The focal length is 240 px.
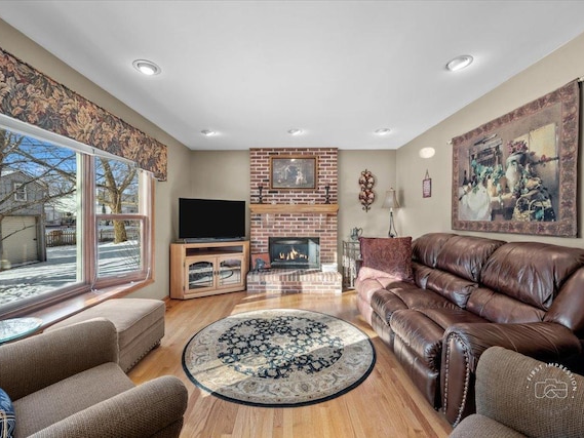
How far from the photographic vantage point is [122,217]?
8.44 feet

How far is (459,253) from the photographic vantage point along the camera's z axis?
233 cm

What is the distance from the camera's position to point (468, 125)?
103 inches

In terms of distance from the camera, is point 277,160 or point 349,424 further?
point 277,160

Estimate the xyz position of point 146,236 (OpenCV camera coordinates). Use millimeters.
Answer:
(-1858, 222, 2914)

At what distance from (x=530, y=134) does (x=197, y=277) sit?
3.93 m

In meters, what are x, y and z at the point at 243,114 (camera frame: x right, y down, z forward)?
(-0.56, -1.20, 2.69)

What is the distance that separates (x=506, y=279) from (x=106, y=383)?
257 centimetres

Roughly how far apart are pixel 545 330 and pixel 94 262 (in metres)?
3.41

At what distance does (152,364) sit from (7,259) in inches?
50.5

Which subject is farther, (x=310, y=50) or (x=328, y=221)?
(x=328, y=221)

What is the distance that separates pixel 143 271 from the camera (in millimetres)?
2878

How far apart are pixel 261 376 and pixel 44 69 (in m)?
2.71

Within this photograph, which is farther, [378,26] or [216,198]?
[216,198]

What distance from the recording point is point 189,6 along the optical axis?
1.29m

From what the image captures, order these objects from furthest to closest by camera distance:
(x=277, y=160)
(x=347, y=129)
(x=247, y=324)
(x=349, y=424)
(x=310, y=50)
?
(x=277, y=160) → (x=347, y=129) → (x=247, y=324) → (x=310, y=50) → (x=349, y=424)

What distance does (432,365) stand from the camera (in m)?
1.49

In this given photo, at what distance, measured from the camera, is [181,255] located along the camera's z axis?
11.0ft

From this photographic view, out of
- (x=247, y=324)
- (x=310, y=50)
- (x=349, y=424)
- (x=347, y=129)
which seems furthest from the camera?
(x=347, y=129)

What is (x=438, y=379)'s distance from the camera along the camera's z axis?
4.85ft

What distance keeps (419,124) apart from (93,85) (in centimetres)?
356

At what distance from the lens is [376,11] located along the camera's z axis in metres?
1.39

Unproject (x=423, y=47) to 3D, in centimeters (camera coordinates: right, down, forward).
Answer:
(90, -119, 170)
